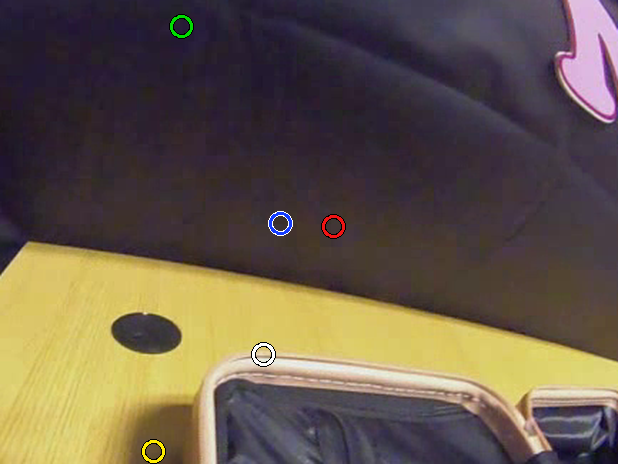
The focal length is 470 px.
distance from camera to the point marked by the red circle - 42.5 centimetres.
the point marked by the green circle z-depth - 28.1 centimetres.
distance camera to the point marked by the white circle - 23.9 centimetres.
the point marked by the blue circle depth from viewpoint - 41.3 centimetres.
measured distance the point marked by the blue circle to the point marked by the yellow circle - 24.8 centimetres.
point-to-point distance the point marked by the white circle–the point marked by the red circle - 20.8 centimetres.
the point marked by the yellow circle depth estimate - 22.4 centimetres.
